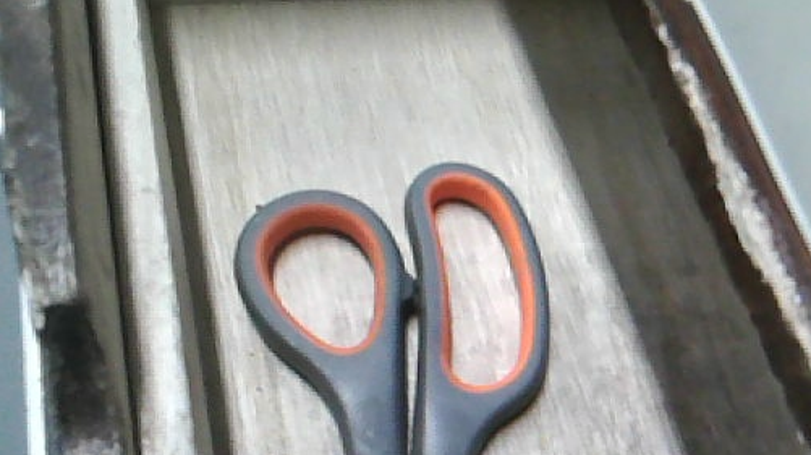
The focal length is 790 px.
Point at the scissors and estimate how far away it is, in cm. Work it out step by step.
Location: (361, 376)
Endpoints: (324, 399), (546, 301)
Span in pixels = √((546 - 324)² + (399 - 301)²) = 243 px
Real span ≈ 6.1 cm
Distance = focal length × real span / span in pixels = 790 × 6.1 / 243 = 19.8 cm
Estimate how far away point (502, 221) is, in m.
0.22
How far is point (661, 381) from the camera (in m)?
0.21
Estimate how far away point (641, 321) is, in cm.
22.1
